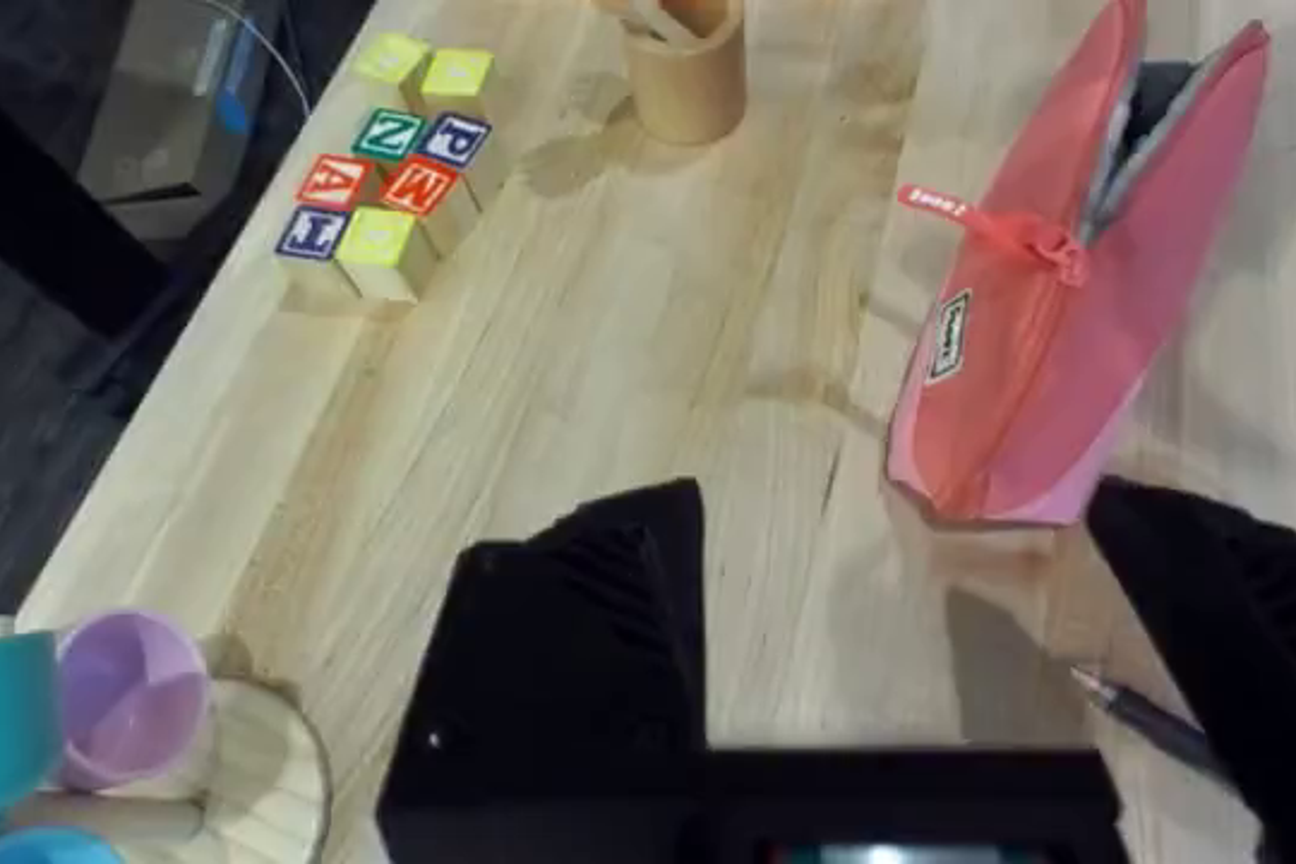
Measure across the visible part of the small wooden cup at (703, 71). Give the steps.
True size ≈ 5.6 cm
Opposite edges: (630, 75), (745, 69)
Size in the image = √((745 − 630)² + (75 − 69)²) = 115 px
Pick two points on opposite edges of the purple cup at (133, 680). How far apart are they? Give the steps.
True size ≈ 5.4 cm
Opposite edges: (133, 610), (133, 781)
Size in the image = 781 − 610 = 171 px
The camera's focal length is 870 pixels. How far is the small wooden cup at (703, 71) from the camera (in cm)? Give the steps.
Distance = focal length × true size ÷ size in the image = 870 × 5.6 ÷ 115 = 42.4 cm
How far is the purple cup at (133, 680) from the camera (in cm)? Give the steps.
Distance = focal length × true size ÷ size in the image = 870 × 5.4 ÷ 171 = 27.5 cm
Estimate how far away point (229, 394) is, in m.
0.40
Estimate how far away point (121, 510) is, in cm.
38.1
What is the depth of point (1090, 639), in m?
0.33
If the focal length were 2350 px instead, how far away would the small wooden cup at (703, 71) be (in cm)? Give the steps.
Distance = focal length × true size ÷ size in the image = 2350 × 5.6 ÷ 115 = 114.4 cm
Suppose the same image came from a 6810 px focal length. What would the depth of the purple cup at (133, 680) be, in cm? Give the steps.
Distance = focal length × true size ÷ size in the image = 6810 × 5.4 ÷ 171 = 215.1 cm
